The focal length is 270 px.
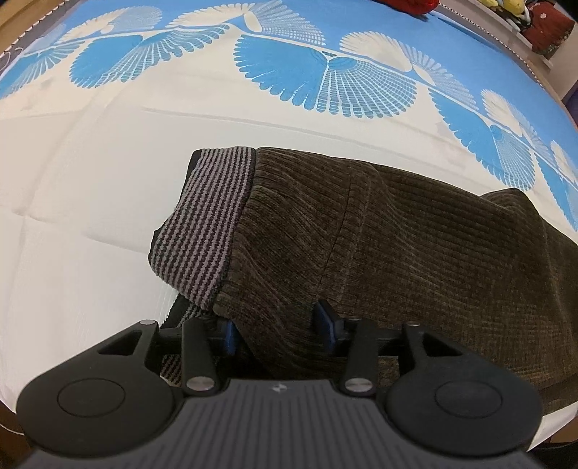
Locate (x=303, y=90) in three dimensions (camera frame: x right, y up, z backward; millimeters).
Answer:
(22, 169, -266)

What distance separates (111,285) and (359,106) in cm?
30.1

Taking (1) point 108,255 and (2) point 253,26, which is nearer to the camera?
(1) point 108,255

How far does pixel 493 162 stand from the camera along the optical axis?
29.1 cm

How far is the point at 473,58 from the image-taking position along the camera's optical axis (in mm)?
464

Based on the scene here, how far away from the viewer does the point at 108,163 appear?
7.84 inches

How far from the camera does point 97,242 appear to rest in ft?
0.571

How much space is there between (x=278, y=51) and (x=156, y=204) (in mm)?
262

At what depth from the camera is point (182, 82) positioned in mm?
247

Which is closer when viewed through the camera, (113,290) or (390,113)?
(113,290)

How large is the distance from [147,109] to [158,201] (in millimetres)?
116

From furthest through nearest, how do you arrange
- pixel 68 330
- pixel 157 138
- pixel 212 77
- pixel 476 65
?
pixel 476 65
pixel 212 77
pixel 157 138
pixel 68 330

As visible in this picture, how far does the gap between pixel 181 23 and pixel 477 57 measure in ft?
2.469

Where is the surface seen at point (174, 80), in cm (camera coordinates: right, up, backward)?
(-12.3, 18.3, -24.7)

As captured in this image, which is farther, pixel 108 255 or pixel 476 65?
pixel 476 65

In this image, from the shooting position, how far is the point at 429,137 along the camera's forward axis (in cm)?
27.6

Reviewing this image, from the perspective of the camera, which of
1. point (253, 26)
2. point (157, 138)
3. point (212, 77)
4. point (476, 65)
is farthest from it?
point (476, 65)

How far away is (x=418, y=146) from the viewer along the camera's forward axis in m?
0.266

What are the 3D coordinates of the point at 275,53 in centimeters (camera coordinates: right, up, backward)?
(-1.0, 24.6, -28.9)

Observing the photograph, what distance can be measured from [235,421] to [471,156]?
1.257 ft

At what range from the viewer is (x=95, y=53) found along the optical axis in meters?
0.262

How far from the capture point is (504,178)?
0.929 ft

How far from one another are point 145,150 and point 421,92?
1.213 feet
